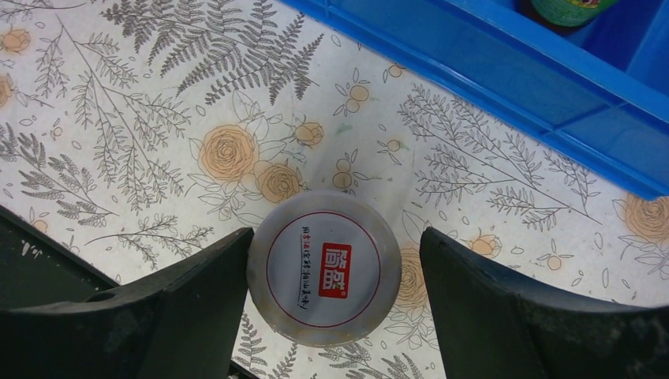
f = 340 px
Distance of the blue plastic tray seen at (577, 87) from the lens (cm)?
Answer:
~16.4 cm
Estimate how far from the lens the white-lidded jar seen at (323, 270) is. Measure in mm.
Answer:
~127 mm
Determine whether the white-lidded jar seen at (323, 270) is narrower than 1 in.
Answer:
No
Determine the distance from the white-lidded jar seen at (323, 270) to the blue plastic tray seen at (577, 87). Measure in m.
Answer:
~0.150 m
